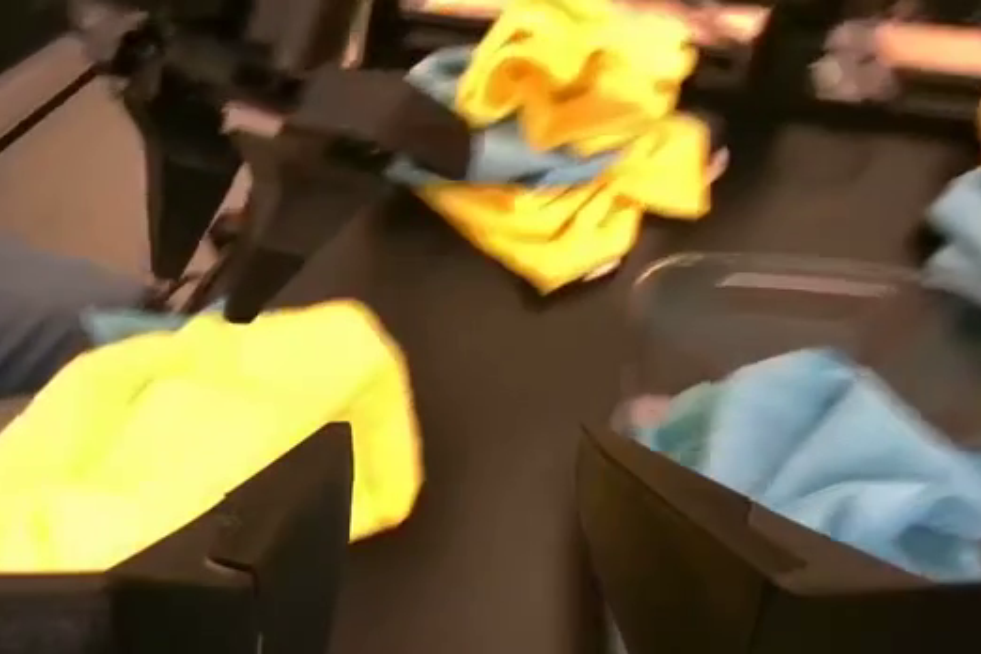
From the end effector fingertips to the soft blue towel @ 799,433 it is 187 mm.
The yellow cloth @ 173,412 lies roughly 237 mm from the fingertips.
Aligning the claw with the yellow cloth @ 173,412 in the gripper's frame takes 131 mm left and 85 mm down.
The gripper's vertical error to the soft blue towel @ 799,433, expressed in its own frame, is 59 mm down.
